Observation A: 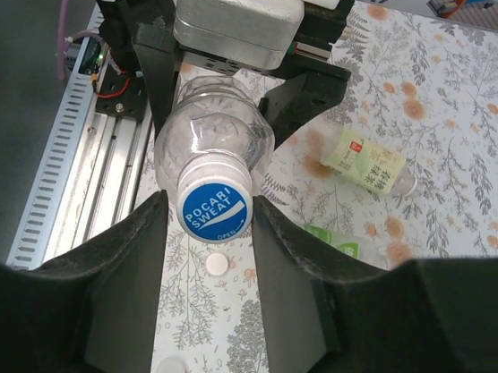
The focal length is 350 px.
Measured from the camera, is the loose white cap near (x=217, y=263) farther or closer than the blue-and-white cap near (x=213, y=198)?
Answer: Farther
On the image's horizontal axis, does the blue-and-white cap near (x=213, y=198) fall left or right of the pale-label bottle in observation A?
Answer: Left
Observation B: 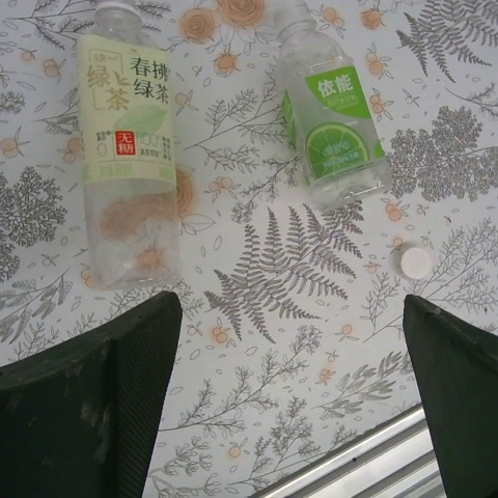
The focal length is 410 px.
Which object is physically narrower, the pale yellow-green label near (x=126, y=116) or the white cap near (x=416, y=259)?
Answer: The white cap
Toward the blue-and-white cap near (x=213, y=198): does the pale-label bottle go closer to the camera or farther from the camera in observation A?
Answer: Closer
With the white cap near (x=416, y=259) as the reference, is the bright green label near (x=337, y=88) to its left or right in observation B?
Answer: Left
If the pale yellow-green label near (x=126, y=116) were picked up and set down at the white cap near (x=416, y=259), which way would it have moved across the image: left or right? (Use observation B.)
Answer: Right
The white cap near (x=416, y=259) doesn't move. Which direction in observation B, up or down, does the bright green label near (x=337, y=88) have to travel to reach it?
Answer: Down
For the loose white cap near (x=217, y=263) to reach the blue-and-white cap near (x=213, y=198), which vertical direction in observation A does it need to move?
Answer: Up
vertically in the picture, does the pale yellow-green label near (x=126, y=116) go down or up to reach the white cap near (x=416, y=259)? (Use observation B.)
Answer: Down
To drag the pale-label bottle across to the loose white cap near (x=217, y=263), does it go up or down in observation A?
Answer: Down
